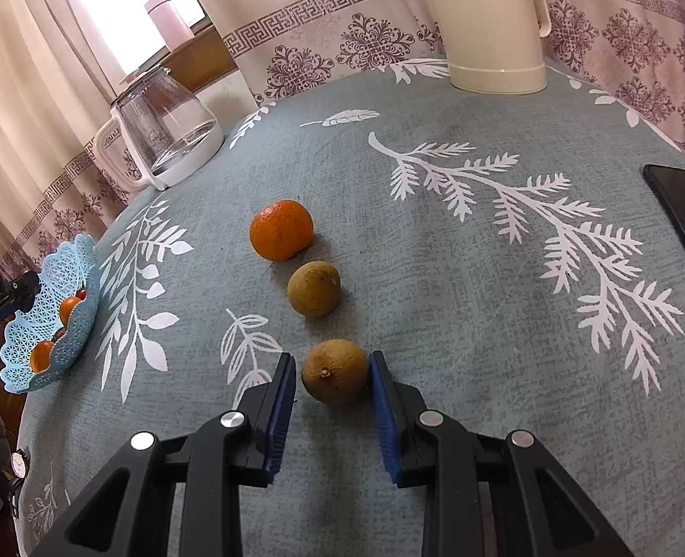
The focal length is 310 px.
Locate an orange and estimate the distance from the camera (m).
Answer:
(281, 229), 0.173 m

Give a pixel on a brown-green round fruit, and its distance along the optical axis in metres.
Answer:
(335,372), 0.110 metres

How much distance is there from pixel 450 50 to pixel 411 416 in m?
0.372

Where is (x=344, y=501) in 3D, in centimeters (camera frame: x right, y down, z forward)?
(0.2, 8.3, 9.2)

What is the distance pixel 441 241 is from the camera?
0.511 feet

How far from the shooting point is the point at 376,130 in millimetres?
260

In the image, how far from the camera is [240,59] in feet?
1.389

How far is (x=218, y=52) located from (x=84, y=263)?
485 millimetres

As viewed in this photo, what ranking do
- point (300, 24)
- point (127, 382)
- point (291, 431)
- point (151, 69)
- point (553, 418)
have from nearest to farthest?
point (553, 418), point (291, 431), point (127, 382), point (151, 69), point (300, 24)

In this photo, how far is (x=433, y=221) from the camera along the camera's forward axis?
0.166 m

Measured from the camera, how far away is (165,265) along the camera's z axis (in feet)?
0.836

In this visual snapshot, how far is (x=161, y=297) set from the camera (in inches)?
8.78

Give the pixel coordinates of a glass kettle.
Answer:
[165,125]

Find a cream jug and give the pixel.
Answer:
(492,21)

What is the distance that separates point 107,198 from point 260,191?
70.5 cm

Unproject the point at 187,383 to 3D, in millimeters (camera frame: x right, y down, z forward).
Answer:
(-92, 62, 157)

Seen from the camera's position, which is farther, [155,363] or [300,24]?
[300,24]

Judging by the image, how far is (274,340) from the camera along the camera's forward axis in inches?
6.12

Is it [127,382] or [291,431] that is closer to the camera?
[291,431]

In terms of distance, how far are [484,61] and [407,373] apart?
1.051ft

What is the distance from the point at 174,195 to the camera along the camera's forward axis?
36.5cm

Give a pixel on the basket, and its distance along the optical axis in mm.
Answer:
(81, 264), 293 mm
